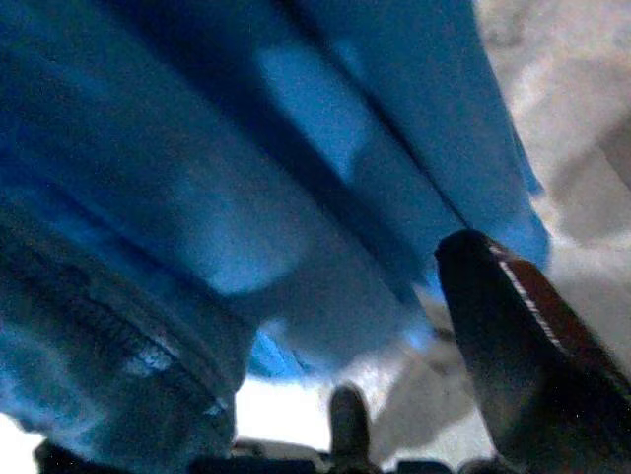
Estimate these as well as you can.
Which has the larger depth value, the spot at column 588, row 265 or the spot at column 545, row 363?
spot at column 588, row 265

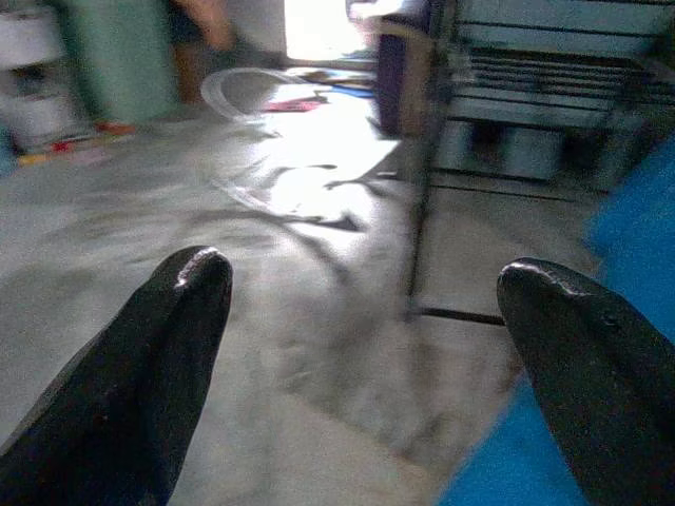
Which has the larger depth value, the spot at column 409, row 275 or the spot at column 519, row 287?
spot at column 409, row 275

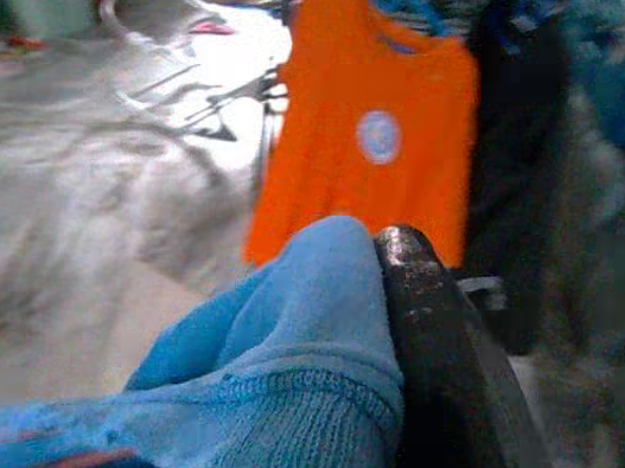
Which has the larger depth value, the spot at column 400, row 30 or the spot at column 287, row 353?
spot at column 400, row 30

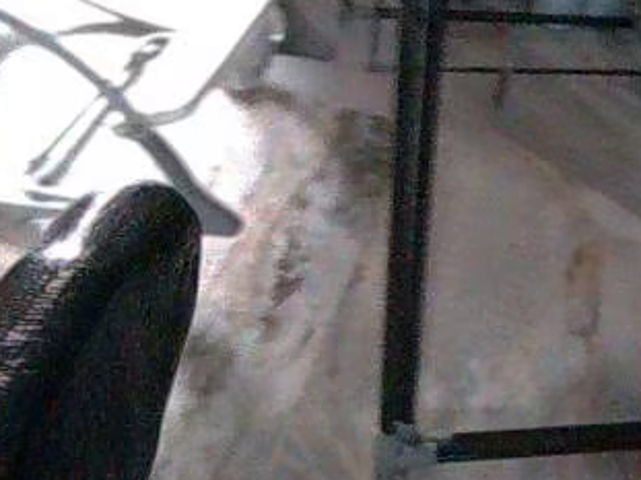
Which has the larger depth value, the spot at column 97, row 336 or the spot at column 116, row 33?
spot at column 116, row 33

